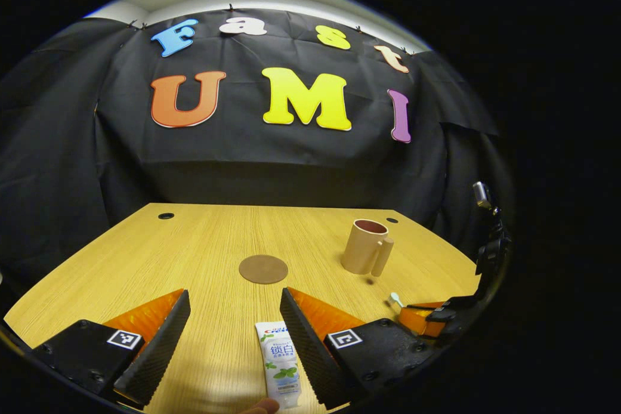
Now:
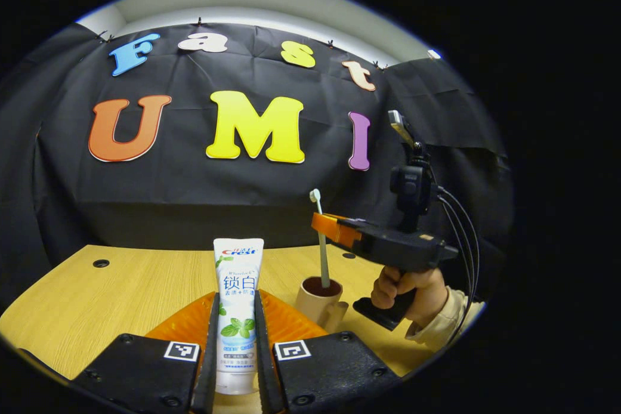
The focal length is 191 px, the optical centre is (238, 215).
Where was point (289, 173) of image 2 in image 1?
[338, 139]
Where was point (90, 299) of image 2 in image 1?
[159, 240]
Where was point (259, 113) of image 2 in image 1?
[308, 87]
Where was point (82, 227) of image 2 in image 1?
[146, 187]
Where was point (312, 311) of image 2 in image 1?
[363, 247]
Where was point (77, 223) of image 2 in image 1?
[140, 183]
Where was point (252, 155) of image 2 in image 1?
[305, 121]
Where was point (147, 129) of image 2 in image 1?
[207, 99]
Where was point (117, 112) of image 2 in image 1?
[176, 86]
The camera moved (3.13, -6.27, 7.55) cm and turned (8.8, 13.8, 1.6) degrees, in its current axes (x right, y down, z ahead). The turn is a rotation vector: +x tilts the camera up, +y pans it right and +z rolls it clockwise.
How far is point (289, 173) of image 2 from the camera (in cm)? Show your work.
In image 1: (338, 139)
Lens distortion: too large to triangulate
Depth ~ 61.3 cm
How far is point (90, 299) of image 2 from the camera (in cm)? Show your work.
In image 1: (159, 240)
Lens distortion: too large to triangulate
Depth ~ 26.1 cm
